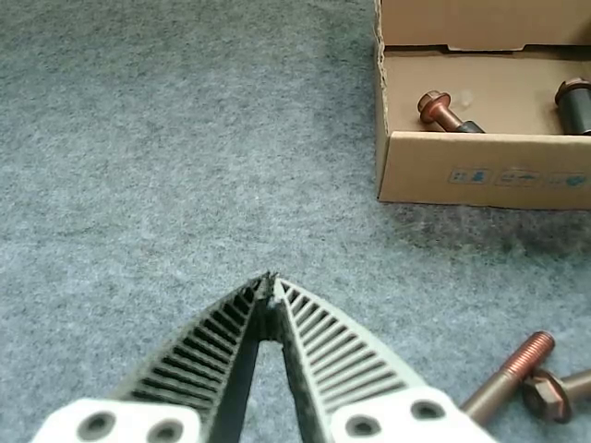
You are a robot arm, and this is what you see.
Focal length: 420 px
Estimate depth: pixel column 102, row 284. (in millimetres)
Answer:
215 mm.
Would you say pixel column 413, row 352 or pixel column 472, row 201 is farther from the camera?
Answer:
Farther: pixel column 472, row 201
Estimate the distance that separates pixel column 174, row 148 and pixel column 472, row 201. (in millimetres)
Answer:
Just about 179 mm.
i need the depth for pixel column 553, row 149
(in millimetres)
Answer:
It's 184 mm away.
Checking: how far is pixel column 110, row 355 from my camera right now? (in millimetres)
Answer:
195 mm, roughly.
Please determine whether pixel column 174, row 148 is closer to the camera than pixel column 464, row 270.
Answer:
no
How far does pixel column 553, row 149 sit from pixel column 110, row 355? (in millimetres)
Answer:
Estimated: 221 mm.
